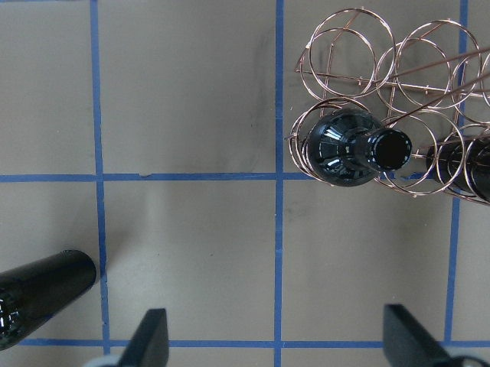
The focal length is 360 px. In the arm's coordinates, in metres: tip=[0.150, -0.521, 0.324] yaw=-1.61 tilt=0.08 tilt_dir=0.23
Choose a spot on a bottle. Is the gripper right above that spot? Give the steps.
Bottle: at (38, 288)
Going straight down, the gripper lands at: (261, 217)
Gap right in the image ≈ -0.236 m
Gap up in the image ≈ -0.055 m
Image right, in the arm's axes = (cos(yaw), sin(yaw)) = (cos(-1.61), sin(-1.61)) = (-0.039, -0.999)
Image up, in the arm's axes = (-sin(yaw), cos(yaw)) = (0.999, -0.039)
Move = gap right * image right + gap up * image up = -0.236 * (-0.039, -0.999) + (-0.055) * (0.999, -0.039) = (-0.046, 0.238) m
Goal = tip + move = (0.150, -0.521) + (-0.046, 0.238) = (0.104, -0.283) m
Length of the move = sqrt((-0.046)^2 + 0.238^2) = 0.242 m
Lined up (within 0.02 m)? 0.242 >= 0.02, so no
